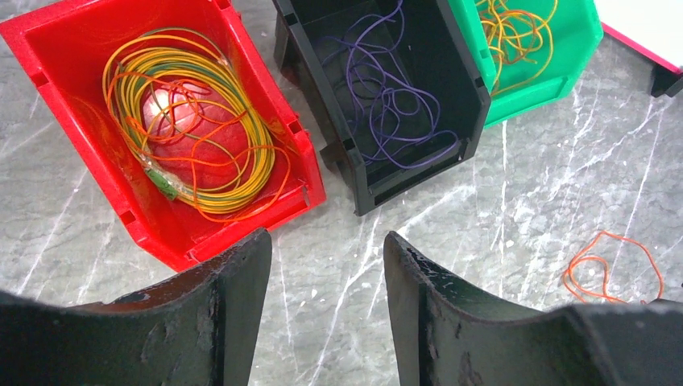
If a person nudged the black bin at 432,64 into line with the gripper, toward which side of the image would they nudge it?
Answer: Left.
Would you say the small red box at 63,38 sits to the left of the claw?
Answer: Yes.
